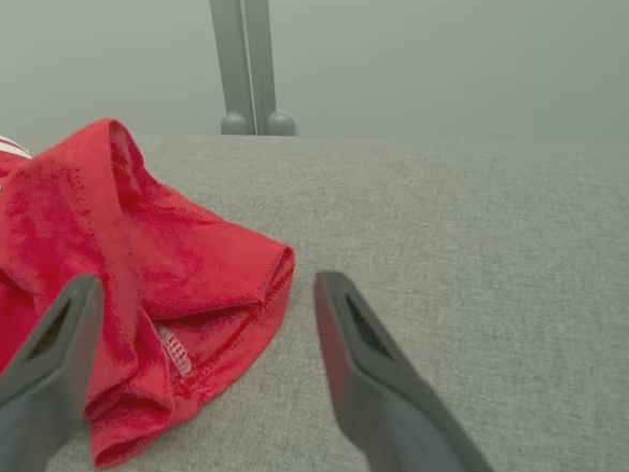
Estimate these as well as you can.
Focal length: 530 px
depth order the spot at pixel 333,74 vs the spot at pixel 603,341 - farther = The spot at pixel 333,74
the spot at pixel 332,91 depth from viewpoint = 73.2 cm
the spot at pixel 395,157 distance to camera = 39.3 cm
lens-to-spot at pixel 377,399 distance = 8.5 cm
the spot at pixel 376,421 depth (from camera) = 8.4 cm
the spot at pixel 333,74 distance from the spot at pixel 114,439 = 61.0 cm
